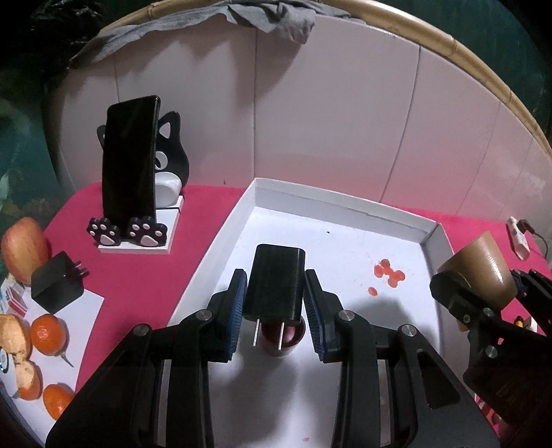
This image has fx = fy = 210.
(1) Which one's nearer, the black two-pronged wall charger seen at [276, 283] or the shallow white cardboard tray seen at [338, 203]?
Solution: Going with the black two-pronged wall charger.
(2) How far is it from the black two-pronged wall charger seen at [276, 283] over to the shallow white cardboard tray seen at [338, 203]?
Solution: Best guess: 16.2 centimetres.
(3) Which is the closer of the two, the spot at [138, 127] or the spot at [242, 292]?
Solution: The spot at [242, 292], by the look of it.
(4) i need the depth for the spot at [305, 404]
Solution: It's roughly 11.4 centimetres from the lens.
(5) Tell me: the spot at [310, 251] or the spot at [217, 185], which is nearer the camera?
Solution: That would be the spot at [310, 251].
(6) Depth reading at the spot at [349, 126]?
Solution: The depth is 22.1 centimetres.
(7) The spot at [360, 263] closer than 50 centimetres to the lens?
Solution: yes
